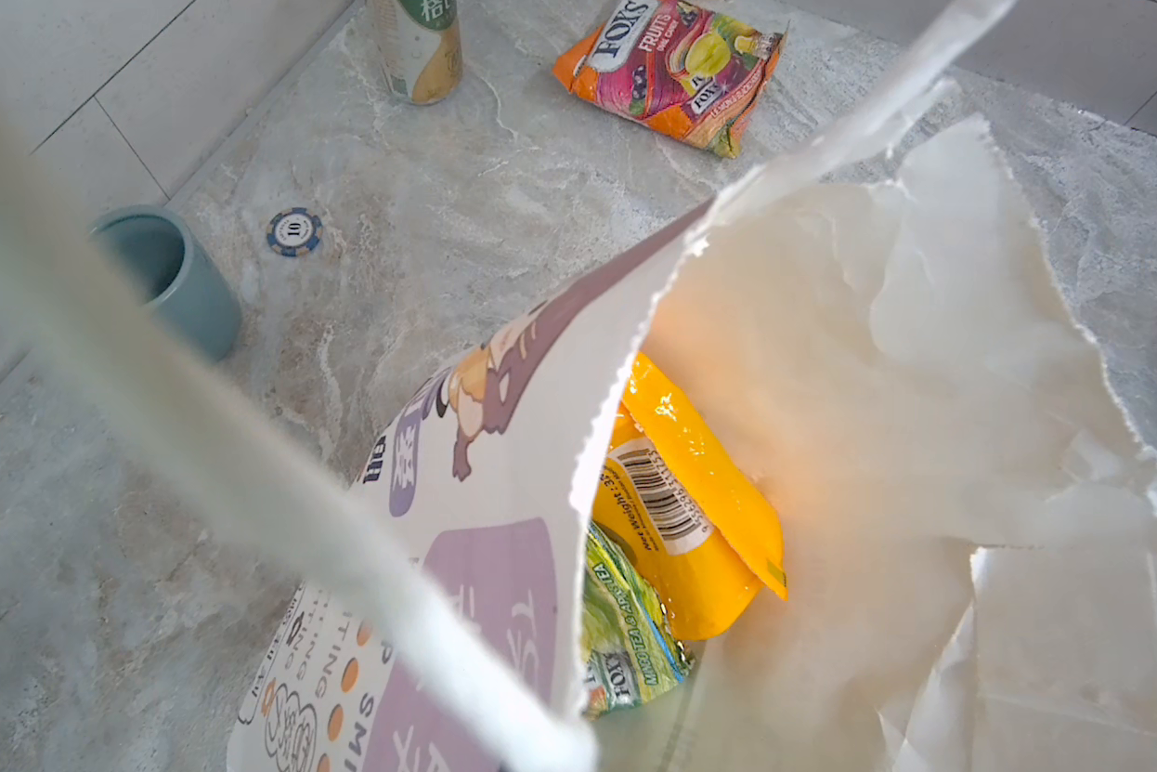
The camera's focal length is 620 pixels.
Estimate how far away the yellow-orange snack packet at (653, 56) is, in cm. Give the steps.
Real size ~ 14.7 cm
Opposite edges: (592, 33), (757, 97)
Apparent size = sqrt((757 - 592)**2 + (97 - 33)**2) = 177 px
Distance from the camera = focal length * real size / apparent size = 620 * 14.7 / 177 = 51.5 cm
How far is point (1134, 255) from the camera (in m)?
0.464
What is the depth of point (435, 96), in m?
0.513
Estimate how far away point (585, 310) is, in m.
0.117
